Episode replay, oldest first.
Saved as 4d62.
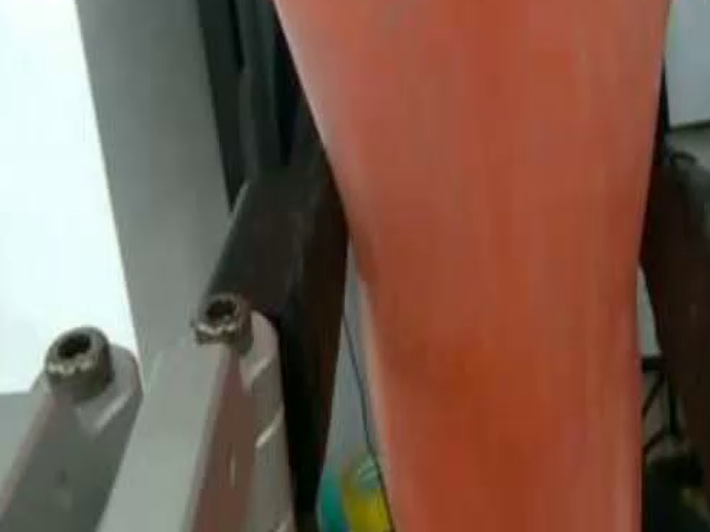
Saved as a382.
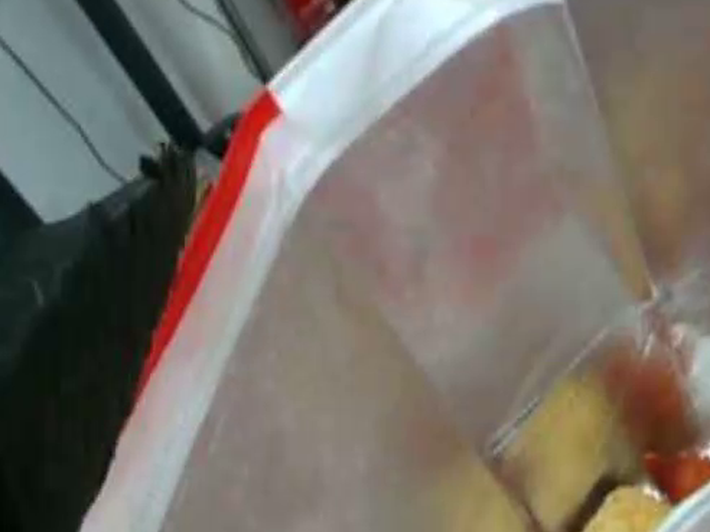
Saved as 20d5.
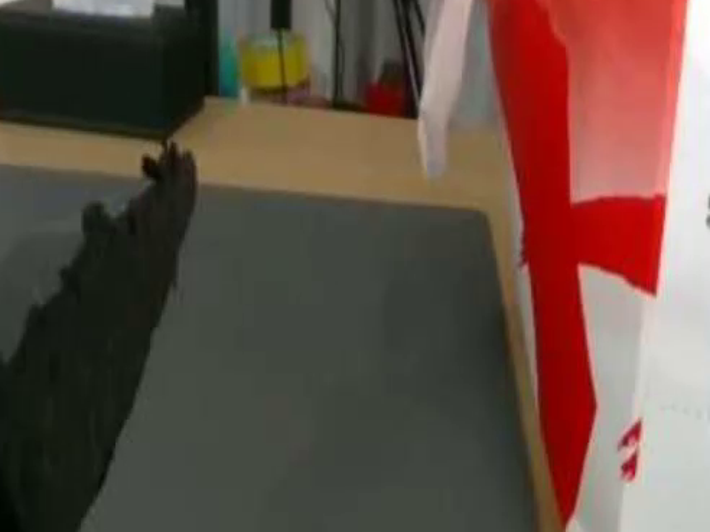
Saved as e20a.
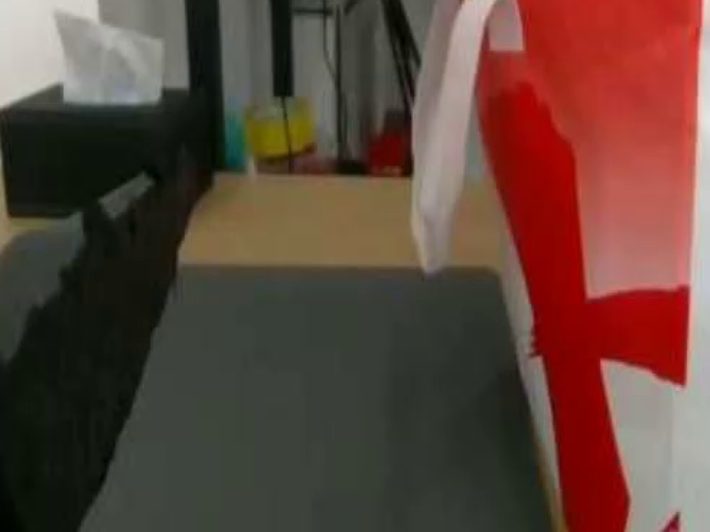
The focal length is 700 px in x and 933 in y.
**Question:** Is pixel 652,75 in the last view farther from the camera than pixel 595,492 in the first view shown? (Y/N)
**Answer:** Y

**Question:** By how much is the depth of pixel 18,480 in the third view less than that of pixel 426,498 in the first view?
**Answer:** 46 mm

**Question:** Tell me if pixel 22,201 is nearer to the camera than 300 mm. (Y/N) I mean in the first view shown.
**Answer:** N

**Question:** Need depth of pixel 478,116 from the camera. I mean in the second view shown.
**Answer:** 217 mm

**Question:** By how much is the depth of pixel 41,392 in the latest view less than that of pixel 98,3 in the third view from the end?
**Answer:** 1160 mm

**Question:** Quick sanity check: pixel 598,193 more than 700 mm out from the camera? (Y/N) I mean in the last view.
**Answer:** N

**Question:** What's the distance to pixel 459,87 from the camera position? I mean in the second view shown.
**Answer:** 210 mm

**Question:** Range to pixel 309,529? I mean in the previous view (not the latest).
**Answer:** 382 mm

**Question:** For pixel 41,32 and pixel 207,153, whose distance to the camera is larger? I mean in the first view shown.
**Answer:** pixel 207,153

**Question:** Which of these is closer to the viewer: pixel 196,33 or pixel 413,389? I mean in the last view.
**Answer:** pixel 413,389

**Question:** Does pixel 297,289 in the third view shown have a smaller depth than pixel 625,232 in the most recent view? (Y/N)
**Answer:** N

